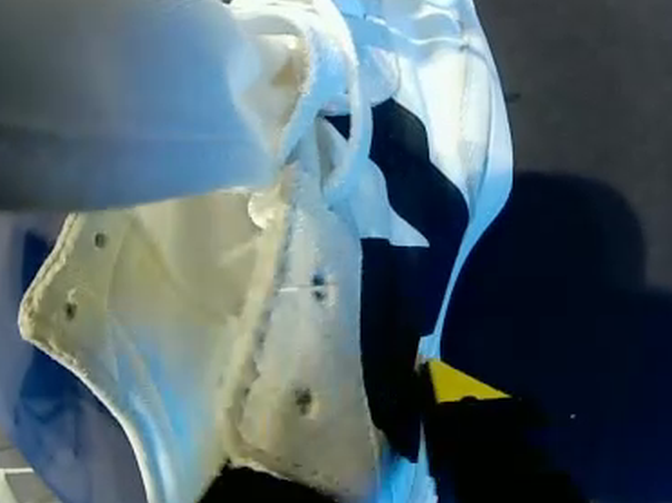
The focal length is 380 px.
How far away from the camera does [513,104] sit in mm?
133

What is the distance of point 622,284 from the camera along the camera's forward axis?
0.117 metres

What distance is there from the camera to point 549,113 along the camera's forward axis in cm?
12.7

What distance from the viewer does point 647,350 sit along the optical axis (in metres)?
0.111

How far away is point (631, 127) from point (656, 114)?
1.5 cm

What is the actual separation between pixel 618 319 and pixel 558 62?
0.109 metres

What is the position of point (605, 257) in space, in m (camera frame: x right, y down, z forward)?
(0.102, 0.004, 0.120)

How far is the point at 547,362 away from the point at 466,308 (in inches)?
1.60

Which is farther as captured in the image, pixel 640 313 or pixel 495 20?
pixel 495 20

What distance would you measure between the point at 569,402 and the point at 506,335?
0.041 m

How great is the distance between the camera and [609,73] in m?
0.115

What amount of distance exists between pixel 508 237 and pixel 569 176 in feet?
0.115

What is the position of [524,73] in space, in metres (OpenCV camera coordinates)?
(0.076, -0.073, 0.130)

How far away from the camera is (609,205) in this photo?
0.389ft

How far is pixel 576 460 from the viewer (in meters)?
0.122

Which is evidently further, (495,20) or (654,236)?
(495,20)

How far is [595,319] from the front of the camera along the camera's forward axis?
12.1 cm

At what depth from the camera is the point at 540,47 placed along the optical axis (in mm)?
127

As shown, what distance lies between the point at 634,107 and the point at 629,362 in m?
0.106

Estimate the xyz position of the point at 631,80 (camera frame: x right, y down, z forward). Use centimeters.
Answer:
(12.1, -7.0, 11.1)
